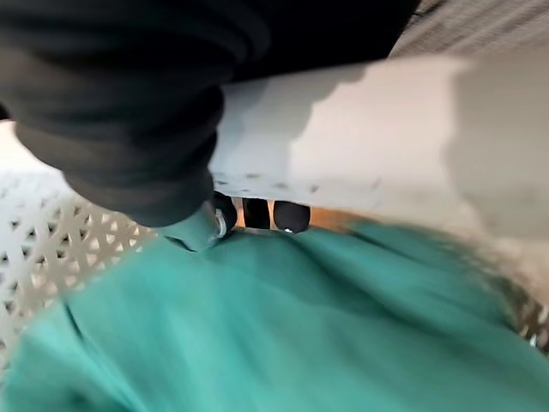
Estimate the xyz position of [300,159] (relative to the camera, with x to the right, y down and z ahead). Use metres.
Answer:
(0.010, -0.015, 0.066)

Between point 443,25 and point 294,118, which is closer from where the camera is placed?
point 294,118

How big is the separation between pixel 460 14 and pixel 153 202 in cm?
80.4

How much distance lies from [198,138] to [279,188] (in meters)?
0.028

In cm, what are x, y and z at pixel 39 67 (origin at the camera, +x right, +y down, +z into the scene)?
(-3.3, -2.3, 4.0)

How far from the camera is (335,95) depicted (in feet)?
0.198

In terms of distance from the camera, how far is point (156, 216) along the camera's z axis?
7.7 centimetres

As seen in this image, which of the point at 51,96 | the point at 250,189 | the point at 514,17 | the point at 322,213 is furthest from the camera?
the point at 514,17

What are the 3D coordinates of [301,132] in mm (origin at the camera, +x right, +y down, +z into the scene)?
(10, -20, 64)

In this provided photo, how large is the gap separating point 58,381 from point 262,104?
0.135 meters

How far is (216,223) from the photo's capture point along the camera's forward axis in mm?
101

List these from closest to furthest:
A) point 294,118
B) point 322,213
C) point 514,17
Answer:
1. point 294,118
2. point 322,213
3. point 514,17

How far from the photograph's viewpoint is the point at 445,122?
0.166 feet

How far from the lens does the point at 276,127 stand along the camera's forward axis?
0.066 meters

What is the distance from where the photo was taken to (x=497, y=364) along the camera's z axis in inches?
3.86

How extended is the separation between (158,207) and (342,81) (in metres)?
0.055

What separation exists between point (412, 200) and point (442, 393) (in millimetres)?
79

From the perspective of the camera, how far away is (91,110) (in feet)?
0.150

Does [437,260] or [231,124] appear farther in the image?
[437,260]

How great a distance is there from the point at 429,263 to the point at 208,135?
10.0cm

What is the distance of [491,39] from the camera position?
1.765ft

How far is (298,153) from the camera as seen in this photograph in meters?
0.066
